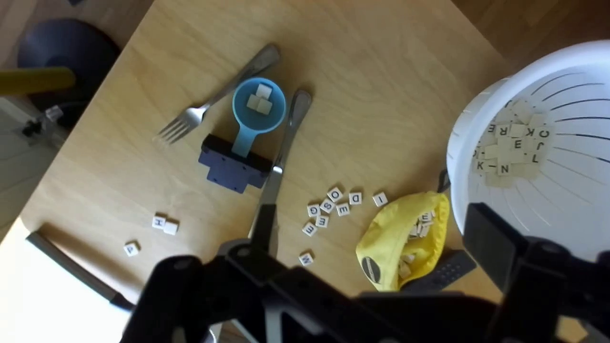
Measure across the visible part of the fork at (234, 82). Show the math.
Real size ≈ 20.6 cm
Edges: (164, 139), (277, 49)
Size in pixels = sqrt((277 - 164)^2 + (139 - 49)^2) = 144 px
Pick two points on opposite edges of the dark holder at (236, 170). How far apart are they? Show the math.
Real size ≈ 9.2 cm
Edges: (201, 153), (264, 181)
Size in pixels = sqrt((264 - 201)^2 + (181 - 153)^2) = 69 px
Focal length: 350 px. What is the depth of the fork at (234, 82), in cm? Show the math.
Depth = focal length * real size / size in pixels = 350 * 20.6 / 144 = 50.1 cm
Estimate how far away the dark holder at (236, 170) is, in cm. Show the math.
Depth = focal length * real size / size in pixels = 350 * 9.2 / 69 = 46.7 cm
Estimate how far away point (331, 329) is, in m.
0.075
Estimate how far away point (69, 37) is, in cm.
117.5
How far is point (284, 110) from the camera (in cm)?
46.5
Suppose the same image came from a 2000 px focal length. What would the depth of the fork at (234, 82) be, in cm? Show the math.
Depth = focal length * real size / size in pixels = 2000 * 20.6 / 144 = 286.1 cm
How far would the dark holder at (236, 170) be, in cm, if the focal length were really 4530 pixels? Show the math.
Depth = focal length * real size / size in pixels = 4530 * 9.2 / 69 = 604.0 cm
